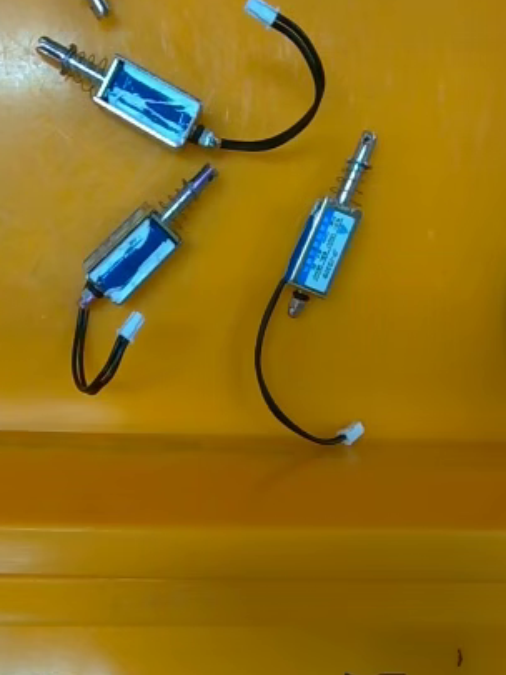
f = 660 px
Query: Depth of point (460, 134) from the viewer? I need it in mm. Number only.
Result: 226
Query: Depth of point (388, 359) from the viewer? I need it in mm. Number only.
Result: 235
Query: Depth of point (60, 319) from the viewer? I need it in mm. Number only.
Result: 220
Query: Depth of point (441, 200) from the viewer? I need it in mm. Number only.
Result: 229
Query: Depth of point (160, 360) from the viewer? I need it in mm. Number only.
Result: 226
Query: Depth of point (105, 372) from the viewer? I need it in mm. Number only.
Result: 209
